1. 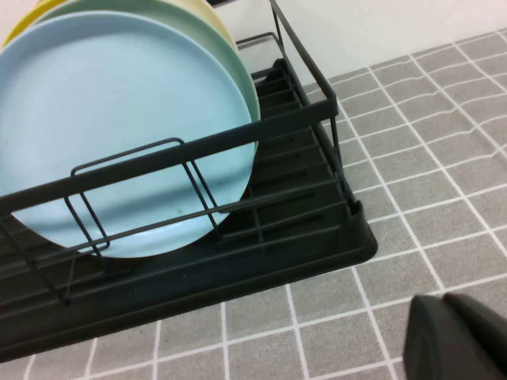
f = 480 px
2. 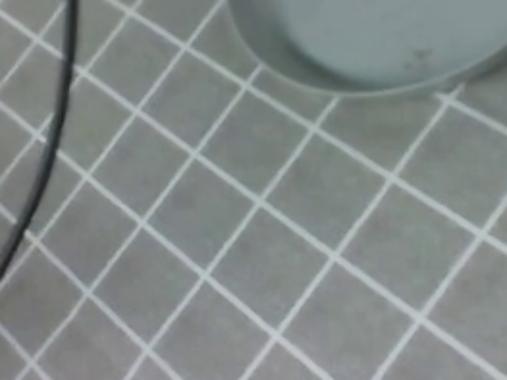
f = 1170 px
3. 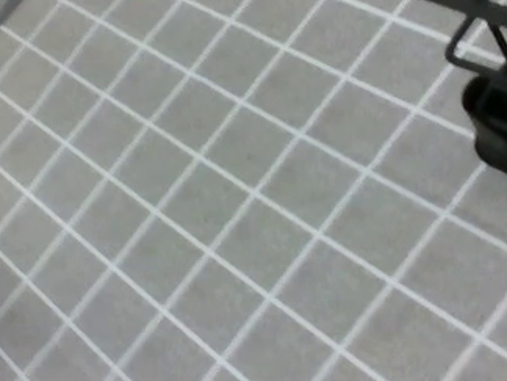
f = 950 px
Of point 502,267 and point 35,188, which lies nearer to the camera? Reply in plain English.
That would be point 502,267.

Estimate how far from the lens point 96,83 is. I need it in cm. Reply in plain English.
It's roughly 58.8 centimeters from the lens.

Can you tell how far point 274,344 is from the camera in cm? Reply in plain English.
Looks like 44.4 centimeters.

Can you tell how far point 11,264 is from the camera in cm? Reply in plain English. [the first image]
I'd estimate 40.5 centimeters.

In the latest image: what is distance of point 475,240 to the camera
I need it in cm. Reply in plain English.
42.0 centimeters from the camera.

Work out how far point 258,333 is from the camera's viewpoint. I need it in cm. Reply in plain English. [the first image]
Around 31.0 centimeters.

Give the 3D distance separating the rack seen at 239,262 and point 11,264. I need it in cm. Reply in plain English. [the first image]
approx 20.5 centimeters

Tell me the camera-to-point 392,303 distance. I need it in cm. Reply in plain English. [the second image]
Roughly 43.6 centimeters.

